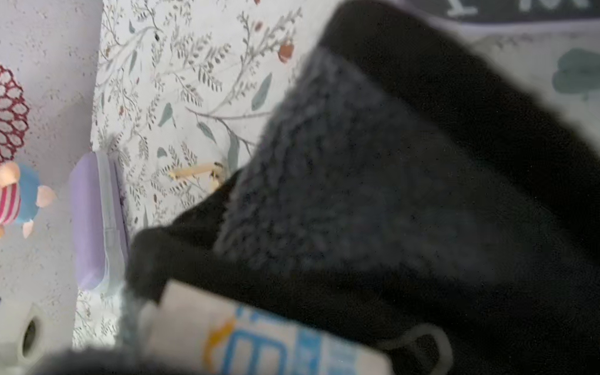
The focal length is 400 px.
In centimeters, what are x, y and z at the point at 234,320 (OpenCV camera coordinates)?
(-1.0, 1.9, 5.9)

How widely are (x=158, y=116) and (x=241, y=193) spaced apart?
0.404m

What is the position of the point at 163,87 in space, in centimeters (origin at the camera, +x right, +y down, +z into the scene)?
(-15.6, -10.5, 43.6)

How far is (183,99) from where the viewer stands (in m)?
0.407

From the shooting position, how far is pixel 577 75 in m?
0.210

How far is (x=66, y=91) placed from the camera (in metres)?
0.596

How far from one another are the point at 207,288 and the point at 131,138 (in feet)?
1.533

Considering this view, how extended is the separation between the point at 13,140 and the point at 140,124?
25.5cm

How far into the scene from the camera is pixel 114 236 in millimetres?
442

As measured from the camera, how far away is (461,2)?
194 millimetres

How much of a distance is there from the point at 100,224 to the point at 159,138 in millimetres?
124

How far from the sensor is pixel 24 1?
54.5cm

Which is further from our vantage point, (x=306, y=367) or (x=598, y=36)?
(x=598, y=36)

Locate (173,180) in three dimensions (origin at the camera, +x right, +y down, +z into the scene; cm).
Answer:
(-13.7, -0.8, 40.7)

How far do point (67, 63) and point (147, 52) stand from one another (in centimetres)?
23.6

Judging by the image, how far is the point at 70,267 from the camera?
610 mm

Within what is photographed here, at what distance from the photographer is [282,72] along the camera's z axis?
0.322 meters

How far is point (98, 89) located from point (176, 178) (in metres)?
0.259

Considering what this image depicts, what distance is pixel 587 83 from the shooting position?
0.208 m

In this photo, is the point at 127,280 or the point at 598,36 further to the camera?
the point at 598,36
